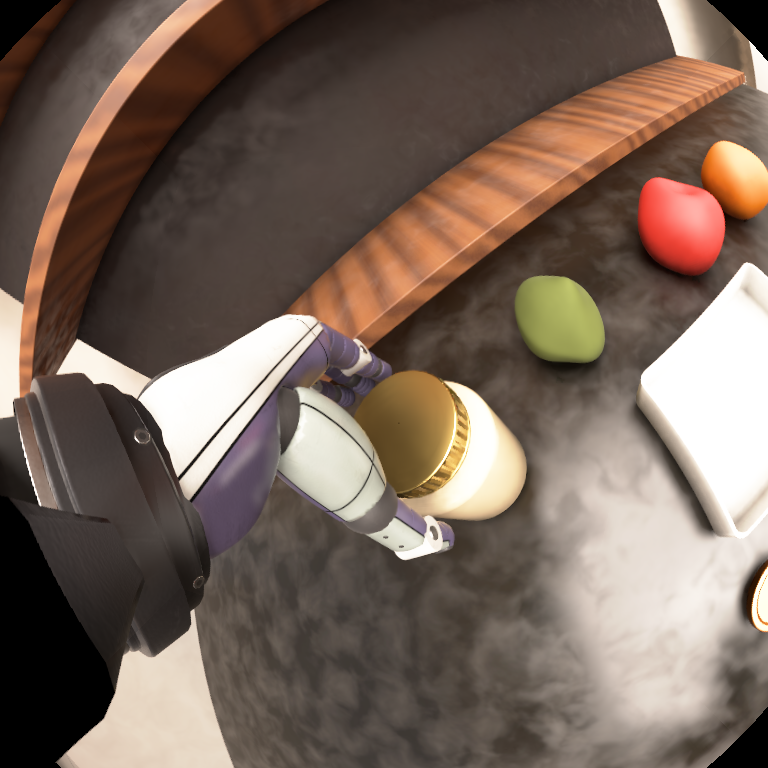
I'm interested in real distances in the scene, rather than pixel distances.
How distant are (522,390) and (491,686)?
264mm

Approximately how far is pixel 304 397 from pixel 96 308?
51.6 centimetres

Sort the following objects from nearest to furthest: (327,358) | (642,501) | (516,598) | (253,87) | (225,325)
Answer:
(327,358)
(642,501)
(516,598)
(253,87)
(225,325)

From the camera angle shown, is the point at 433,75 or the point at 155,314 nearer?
the point at 433,75

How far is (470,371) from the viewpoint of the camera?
295mm

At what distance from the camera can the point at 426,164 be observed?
13.49 inches

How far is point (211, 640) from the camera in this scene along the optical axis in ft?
1.171

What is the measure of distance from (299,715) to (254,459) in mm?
439

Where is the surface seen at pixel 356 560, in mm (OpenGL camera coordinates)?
(-29, -185, -279)

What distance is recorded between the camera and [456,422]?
13.7cm

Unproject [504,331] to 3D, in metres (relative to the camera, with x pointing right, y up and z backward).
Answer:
(0.123, 0.054, -0.289)

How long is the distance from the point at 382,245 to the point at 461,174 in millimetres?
152

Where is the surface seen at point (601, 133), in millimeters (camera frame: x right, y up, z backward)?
(265, 305, -207)

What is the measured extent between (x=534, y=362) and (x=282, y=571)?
39.1cm

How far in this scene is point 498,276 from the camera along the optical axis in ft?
1.055

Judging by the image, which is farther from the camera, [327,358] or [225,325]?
[225,325]

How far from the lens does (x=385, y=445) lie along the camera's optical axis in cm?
15.6

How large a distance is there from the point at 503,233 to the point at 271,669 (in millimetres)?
612

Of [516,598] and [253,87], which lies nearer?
[516,598]

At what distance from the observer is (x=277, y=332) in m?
0.099

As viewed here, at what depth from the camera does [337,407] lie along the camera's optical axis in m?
0.091

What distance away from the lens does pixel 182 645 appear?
159.6 centimetres

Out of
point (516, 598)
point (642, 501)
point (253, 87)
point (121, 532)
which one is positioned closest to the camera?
point (121, 532)
